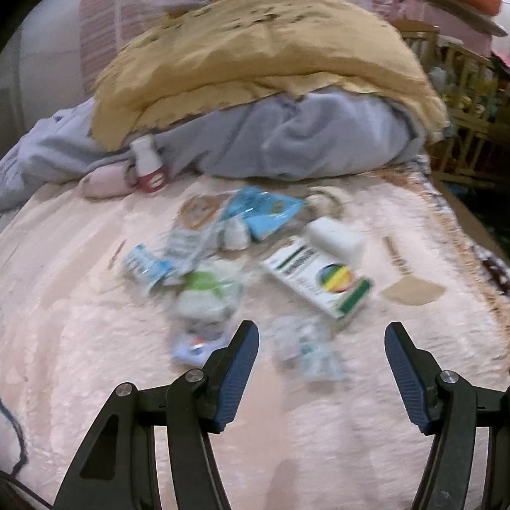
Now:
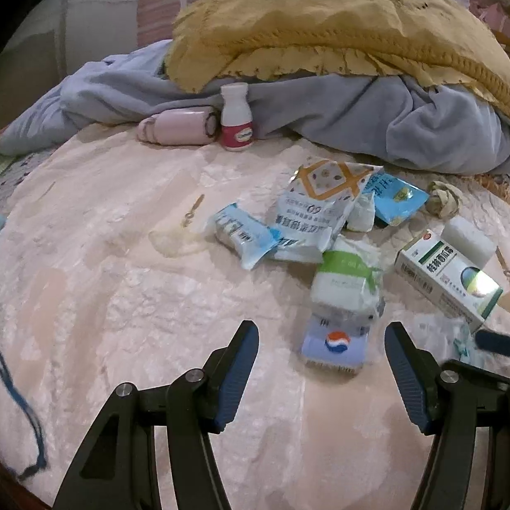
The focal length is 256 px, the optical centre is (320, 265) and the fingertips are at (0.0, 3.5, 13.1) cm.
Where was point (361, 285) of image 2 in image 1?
[209, 297]
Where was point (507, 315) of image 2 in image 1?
[393, 306]
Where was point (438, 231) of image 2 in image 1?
[306, 235]
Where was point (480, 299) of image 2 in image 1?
[337, 295]
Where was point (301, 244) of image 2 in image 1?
[178, 270]
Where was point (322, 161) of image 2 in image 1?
[194, 197]
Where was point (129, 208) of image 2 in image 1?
[70, 260]
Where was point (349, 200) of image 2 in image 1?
[208, 228]
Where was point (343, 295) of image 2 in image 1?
[195, 307]
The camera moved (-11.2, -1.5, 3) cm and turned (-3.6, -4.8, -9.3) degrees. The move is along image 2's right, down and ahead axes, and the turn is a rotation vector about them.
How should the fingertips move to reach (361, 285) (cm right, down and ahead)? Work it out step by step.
In image 1: (209, 297)
Lens distortion: too large to triangulate
Depth by eye: about 18.4 cm
Right of the camera = (x - centre x) * depth / focal length = (361 - 320) * 18.4 / 256 = 2.9 cm
Down from the camera = (y - centre y) * depth / focal length = (285 - 265) * 18.4 / 256 = 1.4 cm
Offset = (right, down, depth) - fingertips = (2.9, 1.4, 18.4) - (0.0, 3.5, 13.1) = (2.9, -2.1, 5.3) cm
Between the fingers? no
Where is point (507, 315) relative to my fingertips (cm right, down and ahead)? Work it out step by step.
In image 1: (393, 306)
Lens distortion: too large to triangulate
Depth by eye: about 21.6 cm
Right of the camera: about 20.0 cm
Down from the camera: about 5.4 cm
Offset = (right, down, depth) - fingertips = (20.0, 5.4, 21.6) - (0.0, 3.5, 13.1) = (20.0, 1.9, 8.5) cm
Between the fingers? no
